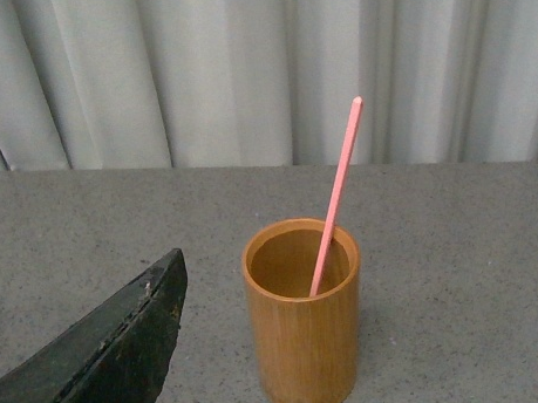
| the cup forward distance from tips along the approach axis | 13 cm |
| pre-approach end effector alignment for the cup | left by 2 cm, then down by 18 cm |
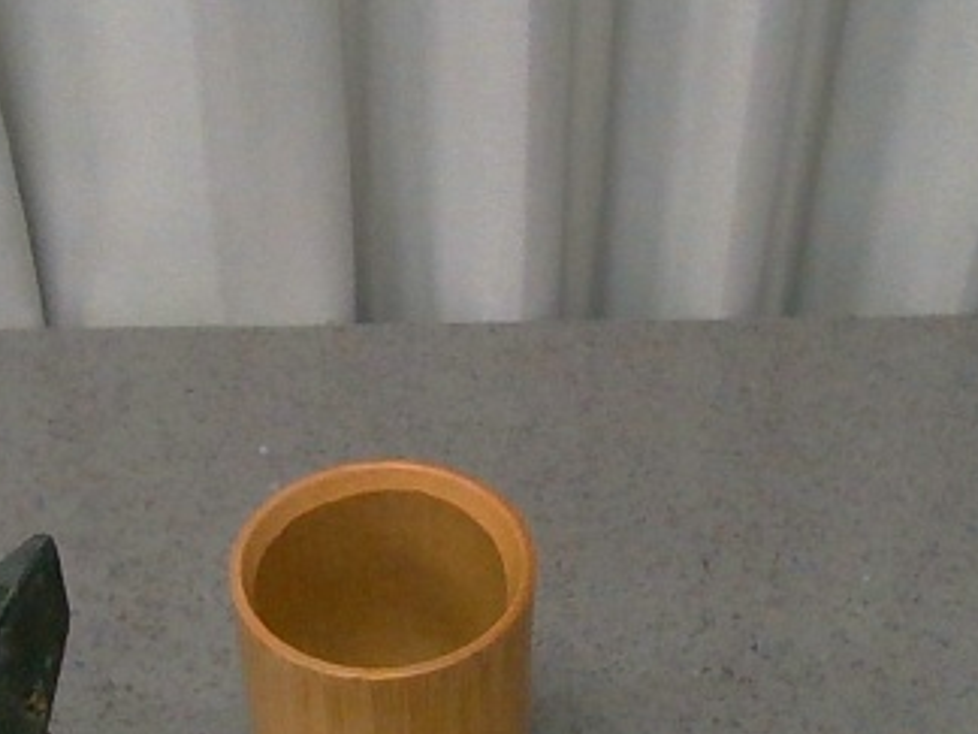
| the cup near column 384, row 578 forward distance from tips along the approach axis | 19 cm |
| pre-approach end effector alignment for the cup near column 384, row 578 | left by 2 cm, then down by 18 cm |
